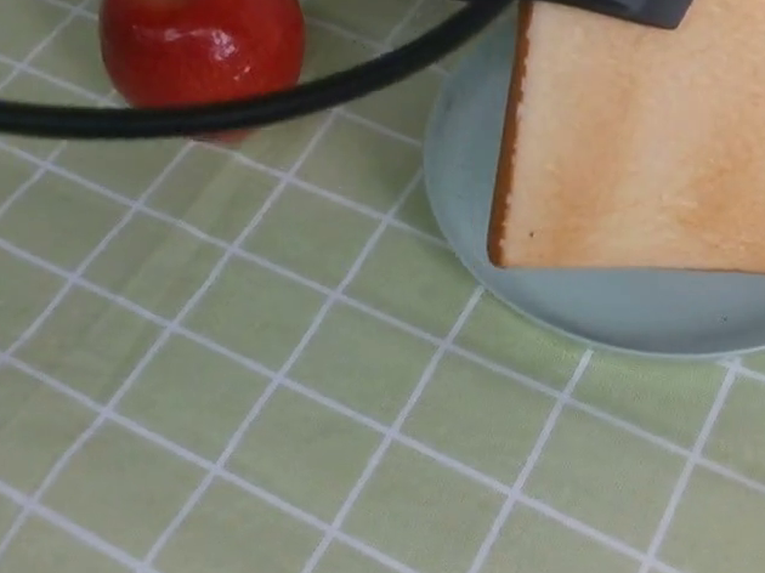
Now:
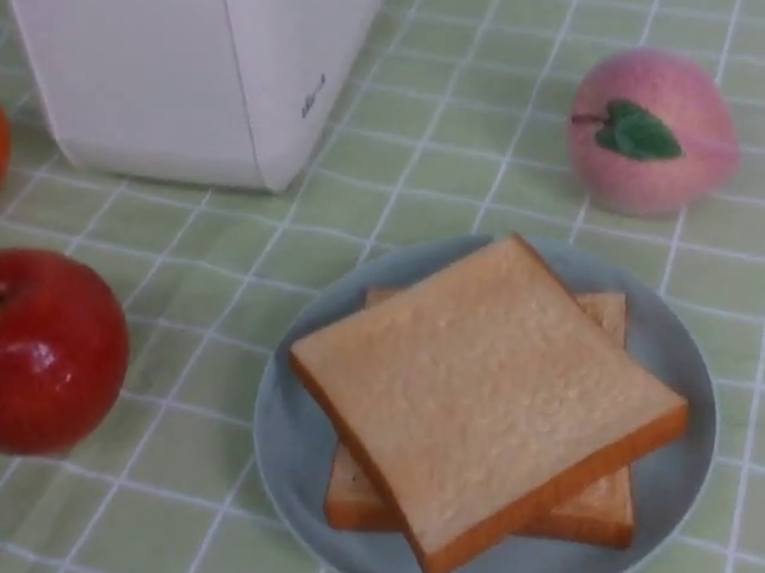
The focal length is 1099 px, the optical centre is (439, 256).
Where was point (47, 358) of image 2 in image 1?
[228, 47]
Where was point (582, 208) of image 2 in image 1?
out of view
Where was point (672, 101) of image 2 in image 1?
out of view
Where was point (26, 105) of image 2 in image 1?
out of view
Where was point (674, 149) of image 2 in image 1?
out of view
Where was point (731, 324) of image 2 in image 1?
out of view
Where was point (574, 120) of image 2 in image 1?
out of view
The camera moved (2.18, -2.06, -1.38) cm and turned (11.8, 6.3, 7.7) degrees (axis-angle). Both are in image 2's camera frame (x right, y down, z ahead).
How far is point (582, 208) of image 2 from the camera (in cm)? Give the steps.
In image 1: out of view, so can't triangulate
Depth by eye ≈ 55.2 cm
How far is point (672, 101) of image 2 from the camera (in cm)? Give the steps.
In image 1: out of view, so can't triangulate
Depth by eye ≈ 49.7 cm
